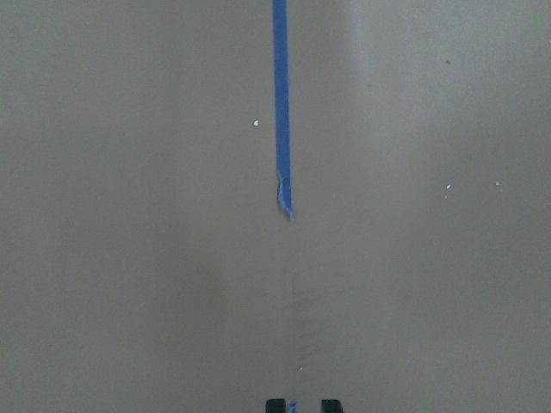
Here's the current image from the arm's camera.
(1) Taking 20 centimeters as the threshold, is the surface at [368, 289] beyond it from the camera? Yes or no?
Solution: yes
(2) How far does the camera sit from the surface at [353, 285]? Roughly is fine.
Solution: It's 28 centimeters away.
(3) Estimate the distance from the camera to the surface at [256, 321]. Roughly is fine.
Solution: It's roughly 28 centimeters from the lens.
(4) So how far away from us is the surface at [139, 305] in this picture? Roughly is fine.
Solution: That's 28 centimeters.
